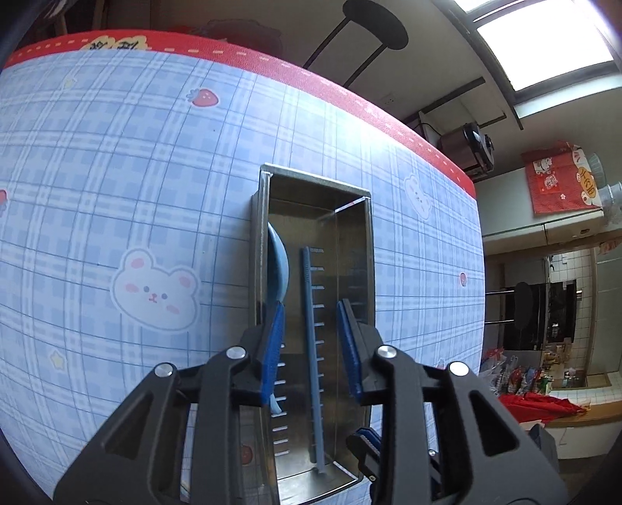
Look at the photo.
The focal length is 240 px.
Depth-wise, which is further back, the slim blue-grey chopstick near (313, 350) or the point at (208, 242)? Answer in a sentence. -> The slim blue-grey chopstick near (313, 350) is the farther one.
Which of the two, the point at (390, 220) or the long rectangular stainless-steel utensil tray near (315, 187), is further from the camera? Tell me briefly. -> Looks like the point at (390, 220).
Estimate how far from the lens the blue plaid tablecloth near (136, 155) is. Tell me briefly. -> Maybe 14.0 centimeters.
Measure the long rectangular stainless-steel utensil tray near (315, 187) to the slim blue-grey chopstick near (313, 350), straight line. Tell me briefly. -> roughly 13.4 centimeters
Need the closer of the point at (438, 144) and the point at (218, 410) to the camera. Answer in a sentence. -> The point at (218, 410) sits closer.
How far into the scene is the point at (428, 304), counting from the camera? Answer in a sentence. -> I'd say 29.3 centimeters.
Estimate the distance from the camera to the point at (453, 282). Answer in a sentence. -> The depth is 33.8 centimeters.
